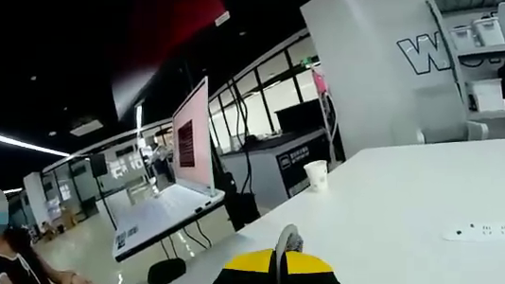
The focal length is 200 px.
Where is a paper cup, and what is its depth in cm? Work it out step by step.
Location: (316, 170)
Edges: (315, 161), (316, 190)
Apparent size = sqrt((316 - 315)^2 + (190 - 161)^2) = 29 px
Real size ≈ 9.0 cm
Depth = focal length * real size / apparent size = 200 * 9.0 / 29 = 62.1 cm
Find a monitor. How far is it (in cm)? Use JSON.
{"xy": [192, 163], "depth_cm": 46.4}
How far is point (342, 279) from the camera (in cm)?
24.5
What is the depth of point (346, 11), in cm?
188.0
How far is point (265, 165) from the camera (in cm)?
228.1
